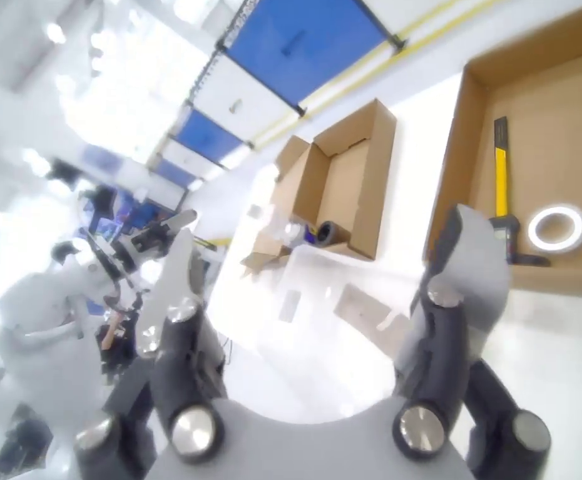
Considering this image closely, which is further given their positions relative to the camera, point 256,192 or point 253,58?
point 253,58

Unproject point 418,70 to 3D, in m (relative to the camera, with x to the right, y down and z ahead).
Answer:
(0.902, -1.203, 2.005)

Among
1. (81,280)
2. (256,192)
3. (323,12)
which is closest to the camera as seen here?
(81,280)

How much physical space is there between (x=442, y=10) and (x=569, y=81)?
228.8cm

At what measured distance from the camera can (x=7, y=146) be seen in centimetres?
427.3

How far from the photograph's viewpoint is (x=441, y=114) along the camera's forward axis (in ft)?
1.662

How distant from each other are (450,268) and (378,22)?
9.297ft

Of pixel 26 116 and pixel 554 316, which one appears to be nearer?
pixel 554 316

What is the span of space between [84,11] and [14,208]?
117.76 inches

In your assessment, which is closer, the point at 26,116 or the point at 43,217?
the point at 26,116

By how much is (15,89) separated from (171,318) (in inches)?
216.05

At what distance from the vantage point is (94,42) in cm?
372.7

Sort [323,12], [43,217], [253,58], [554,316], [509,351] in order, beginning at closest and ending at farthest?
[554,316] < [509,351] < [323,12] < [253,58] < [43,217]

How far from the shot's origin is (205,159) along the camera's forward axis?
5.319 m

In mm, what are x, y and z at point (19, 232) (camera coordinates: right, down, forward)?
(-4019, -106, 4610)

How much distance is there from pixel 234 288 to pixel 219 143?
429.7cm

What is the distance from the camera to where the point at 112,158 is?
5210 mm

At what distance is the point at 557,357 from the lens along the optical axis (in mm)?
257

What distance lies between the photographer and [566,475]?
0.221m

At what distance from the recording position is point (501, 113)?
15.71 inches

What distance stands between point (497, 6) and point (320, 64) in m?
1.665

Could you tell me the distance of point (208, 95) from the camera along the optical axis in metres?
3.921

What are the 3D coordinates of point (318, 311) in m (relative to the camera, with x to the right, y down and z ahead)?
(0.052, 0.139, 0.586)
